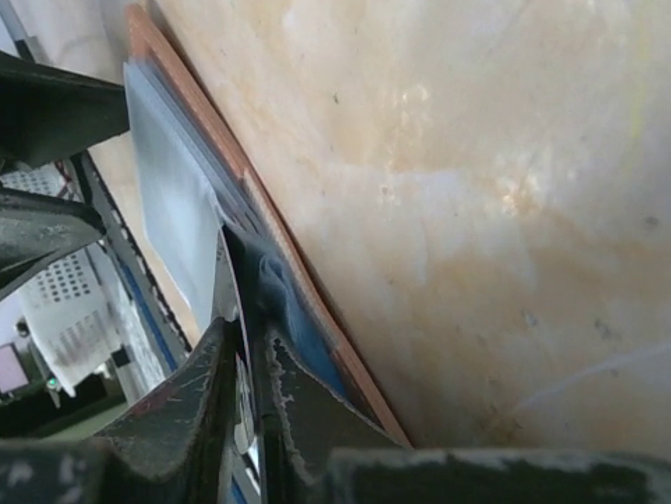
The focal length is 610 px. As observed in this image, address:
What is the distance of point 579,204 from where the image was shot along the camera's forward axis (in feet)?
0.191

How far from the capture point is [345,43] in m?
0.081

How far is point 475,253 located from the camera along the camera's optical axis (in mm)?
75

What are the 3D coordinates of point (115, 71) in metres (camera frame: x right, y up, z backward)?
(-0.085, 0.070, -0.224)

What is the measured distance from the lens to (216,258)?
0.155 meters

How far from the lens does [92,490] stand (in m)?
0.031

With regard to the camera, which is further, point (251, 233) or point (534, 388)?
point (251, 233)

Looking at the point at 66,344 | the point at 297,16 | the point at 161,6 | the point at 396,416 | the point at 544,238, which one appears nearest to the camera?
the point at 544,238

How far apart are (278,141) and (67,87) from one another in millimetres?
108

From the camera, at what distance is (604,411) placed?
6.6 centimetres

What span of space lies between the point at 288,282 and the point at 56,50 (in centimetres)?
31.0

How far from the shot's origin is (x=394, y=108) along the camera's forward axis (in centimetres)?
7.7

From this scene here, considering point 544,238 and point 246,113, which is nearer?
point 544,238

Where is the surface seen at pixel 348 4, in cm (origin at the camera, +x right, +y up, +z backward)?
(0.1, 3.1, -7.7)

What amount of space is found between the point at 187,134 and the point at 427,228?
75 mm

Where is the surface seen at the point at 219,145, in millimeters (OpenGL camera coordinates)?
(-26, 24, -133)

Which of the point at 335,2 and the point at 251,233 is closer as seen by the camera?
the point at 335,2

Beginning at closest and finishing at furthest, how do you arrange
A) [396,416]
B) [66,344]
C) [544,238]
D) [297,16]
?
1. [544,238]
2. [297,16]
3. [396,416]
4. [66,344]

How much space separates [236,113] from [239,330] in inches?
1.84

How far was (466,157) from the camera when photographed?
0.069 meters

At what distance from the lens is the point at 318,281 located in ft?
0.400

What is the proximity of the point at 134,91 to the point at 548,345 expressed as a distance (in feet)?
0.395
